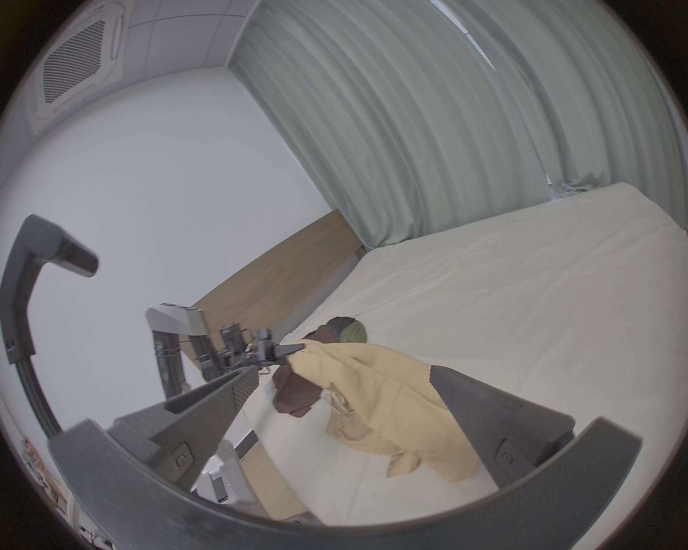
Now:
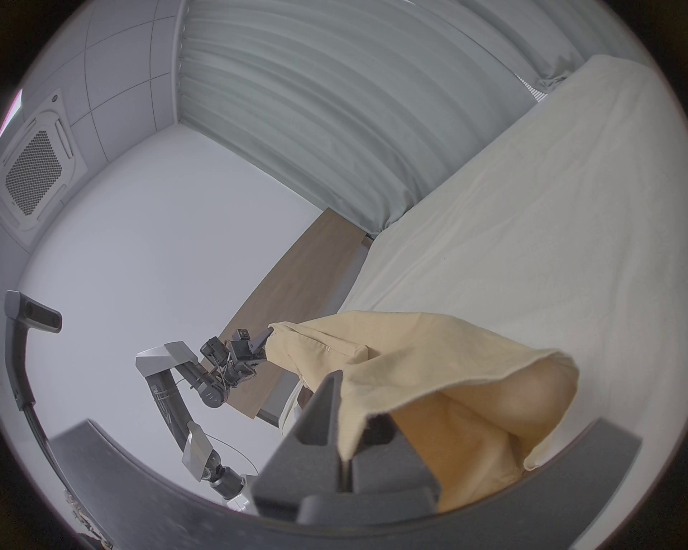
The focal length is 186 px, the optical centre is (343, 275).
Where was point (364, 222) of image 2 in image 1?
[364, 234]
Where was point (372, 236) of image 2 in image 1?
[366, 249]
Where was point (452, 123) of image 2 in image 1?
[474, 187]
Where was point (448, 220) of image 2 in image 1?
[440, 267]
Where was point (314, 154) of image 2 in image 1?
[345, 158]
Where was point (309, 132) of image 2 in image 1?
[350, 136]
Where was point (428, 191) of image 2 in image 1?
[430, 231]
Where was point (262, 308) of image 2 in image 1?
[252, 282]
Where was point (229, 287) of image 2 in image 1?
[225, 252]
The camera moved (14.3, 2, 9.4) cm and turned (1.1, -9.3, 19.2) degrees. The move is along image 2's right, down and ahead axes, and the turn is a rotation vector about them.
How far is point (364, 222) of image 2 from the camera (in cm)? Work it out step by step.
Same point in image 1: (364, 234)
Lens distortion: small
With the camera's turn undone = (364, 234) rotated by (-1.1, 9.3, -19.2) degrees = (380, 227)
Parallax in x = 380 - 364 = 16 px
Pixels from centre = 380 - 343 = 37 px
Depth = (focal length * move right - pixels from centre * move ahead) / parallax = (186 * 14.3 - 37 * 9.4) / 16 = (2659.8 - 347.8) / 16 = 2312 / 16 = 144.5 cm
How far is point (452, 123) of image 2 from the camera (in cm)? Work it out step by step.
Same point in image 1: (474, 187)
Lens distortion: too large to triangulate
Estimated depth ~ 70.0 cm
